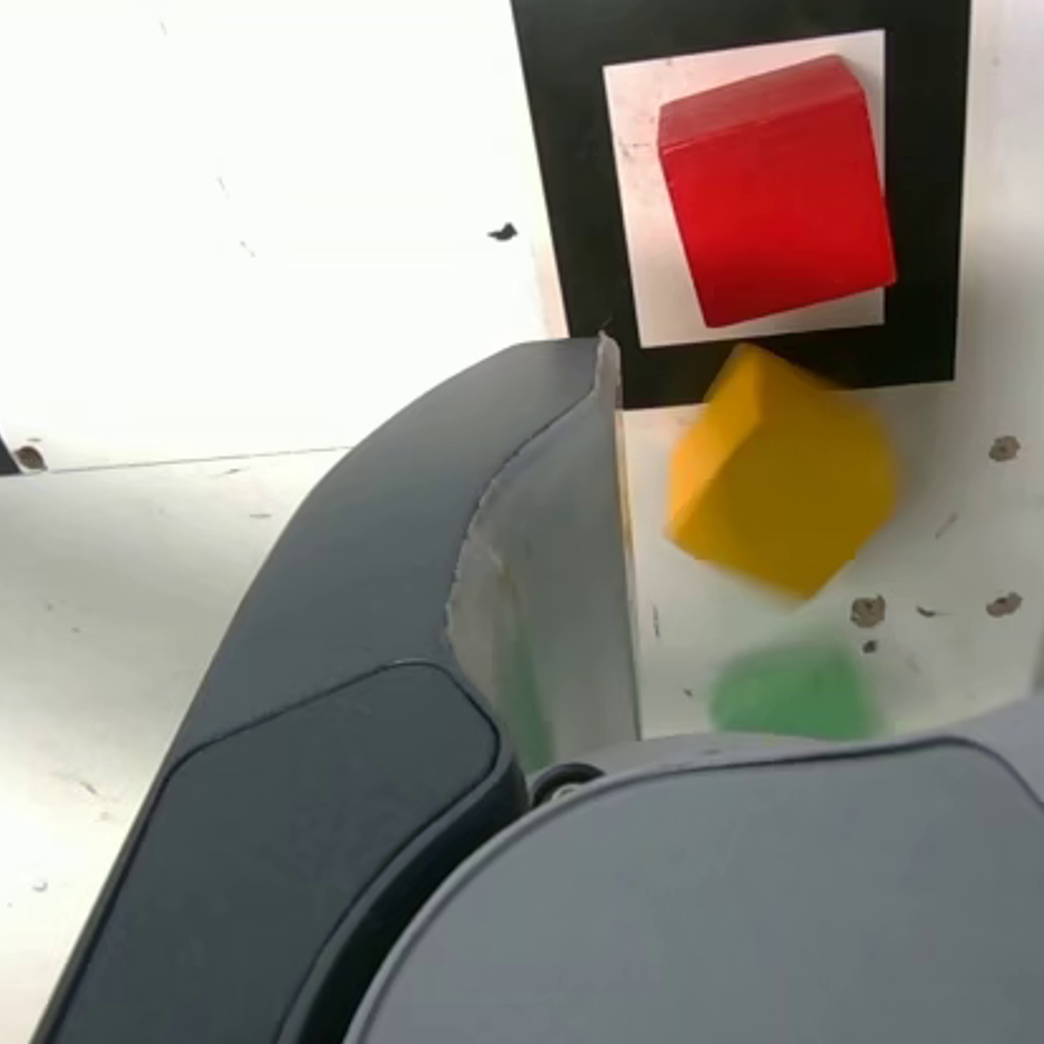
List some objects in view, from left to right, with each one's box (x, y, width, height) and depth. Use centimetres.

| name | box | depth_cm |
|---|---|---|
| red cube | [658, 55, 237, 273] | 18.7 |
| yellow cube | [668, 345, 230, 253] | 23.6 |
| green block | [709, 643, 171, 98] | 31.6 |

